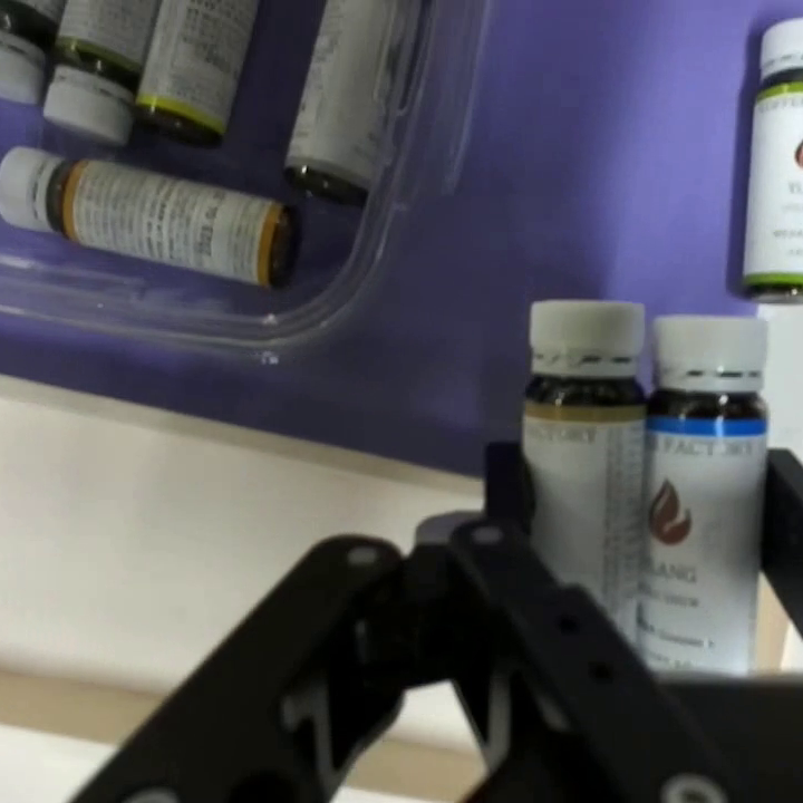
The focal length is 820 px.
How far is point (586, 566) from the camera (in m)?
0.154
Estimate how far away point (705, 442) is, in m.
0.150
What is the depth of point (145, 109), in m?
0.223
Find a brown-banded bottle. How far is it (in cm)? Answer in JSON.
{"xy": [583, 467], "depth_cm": 15.3}
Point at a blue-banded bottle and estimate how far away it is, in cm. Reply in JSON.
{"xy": [704, 512], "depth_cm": 15.0}
